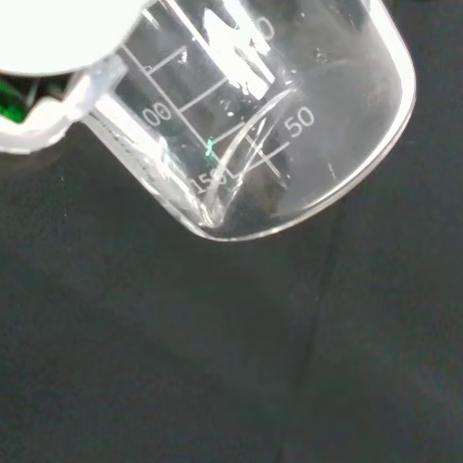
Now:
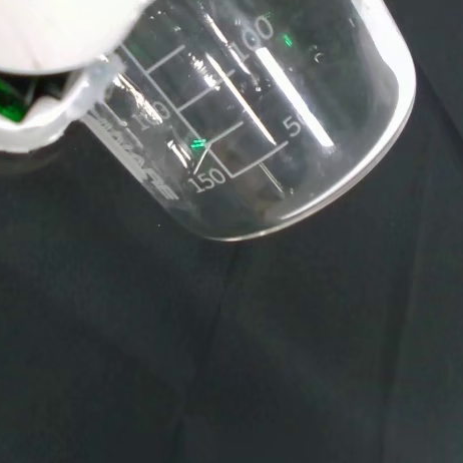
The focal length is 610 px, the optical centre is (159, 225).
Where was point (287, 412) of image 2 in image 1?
[411, 437]
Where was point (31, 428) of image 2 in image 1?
[107, 461]
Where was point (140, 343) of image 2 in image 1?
[225, 363]
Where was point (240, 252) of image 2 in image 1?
[333, 257]
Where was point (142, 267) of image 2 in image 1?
[220, 279]
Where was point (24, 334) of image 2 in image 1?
[92, 358]
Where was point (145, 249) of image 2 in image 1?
[221, 259]
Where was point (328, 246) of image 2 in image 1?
[442, 244]
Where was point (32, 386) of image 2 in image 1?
[105, 415]
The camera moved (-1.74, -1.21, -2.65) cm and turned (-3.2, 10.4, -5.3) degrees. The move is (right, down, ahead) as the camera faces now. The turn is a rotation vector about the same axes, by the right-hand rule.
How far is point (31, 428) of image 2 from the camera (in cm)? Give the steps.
In image 1: (107, 461)
Lens distortion: small
With the camera's turn undone = (107, 461) rotated by (3.2, -10.4, 5.3) degrees = (-26, 419)
Parallax in x = -26 - 31 = -57 px
Pixels from centre = -26 - 159 = -185 px
Depth = (focal length · move right - pixels from centre · move ahead) / parallax = (610 · (-1.74) - (-185) · (-2.65)) / (-57) = (-1061.4 - 490.25) / (-57) = -1551.65 / (-57) = 27.2 cm
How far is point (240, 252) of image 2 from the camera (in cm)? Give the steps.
In image 1: (333, 257)
Lens distortion: small
With the camera's turn undone = (333, 257) rotated by (3.2, -10.4, 5.3) degrees = (216, 233)
Parallax in x = 216 - 240 = -24 px
Pixels from centre = 216 - 159 = 57 px
Depth = (focal length · move right - pixels from centre · move ahead) / parallax = (610 · (-1.74) - 57 · (-2.65)) / (-24) = (-1061.4 - (-151.05)) / (-24) = -910.35 / (-24) = 37.9 cm
